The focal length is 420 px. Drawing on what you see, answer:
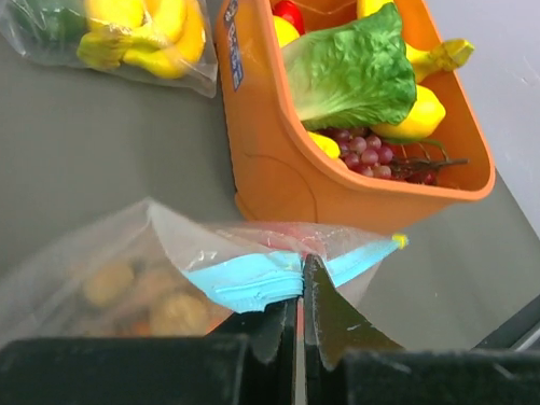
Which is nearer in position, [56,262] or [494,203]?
[56,262]

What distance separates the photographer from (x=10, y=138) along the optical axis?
40.2 centimetres

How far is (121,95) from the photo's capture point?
1.568 feet

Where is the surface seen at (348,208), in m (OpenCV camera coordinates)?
(0.076, 0.006, 0.404)

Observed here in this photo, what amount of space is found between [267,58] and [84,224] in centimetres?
22.5

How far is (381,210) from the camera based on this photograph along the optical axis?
0.418 metres

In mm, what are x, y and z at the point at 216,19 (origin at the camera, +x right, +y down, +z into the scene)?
(-70, -240, 560)

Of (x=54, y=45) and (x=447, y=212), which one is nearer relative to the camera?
(x=54, y=45)

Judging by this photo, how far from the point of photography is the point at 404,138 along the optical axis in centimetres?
47.0

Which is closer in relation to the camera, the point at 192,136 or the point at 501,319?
the point at 192,136

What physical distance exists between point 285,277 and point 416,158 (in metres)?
0.417

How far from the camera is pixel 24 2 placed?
408 mm

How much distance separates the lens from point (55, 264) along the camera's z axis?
372 millimetres

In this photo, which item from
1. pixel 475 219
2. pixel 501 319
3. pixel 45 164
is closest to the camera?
pixel 45 164

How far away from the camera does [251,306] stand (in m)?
0.100

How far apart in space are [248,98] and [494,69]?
63.4 cm

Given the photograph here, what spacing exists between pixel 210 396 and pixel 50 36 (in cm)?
48.2

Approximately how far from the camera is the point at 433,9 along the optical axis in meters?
0.906

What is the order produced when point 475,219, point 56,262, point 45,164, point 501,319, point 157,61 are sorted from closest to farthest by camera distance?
point 56,262
point 45,164
point 157,61
point 501,319
point 475,219

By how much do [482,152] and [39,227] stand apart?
463mm

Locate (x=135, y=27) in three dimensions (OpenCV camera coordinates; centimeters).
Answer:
(-14.1, -18.4, 45.3)

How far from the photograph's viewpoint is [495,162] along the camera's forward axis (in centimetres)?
84.3

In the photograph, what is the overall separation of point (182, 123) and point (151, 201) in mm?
120
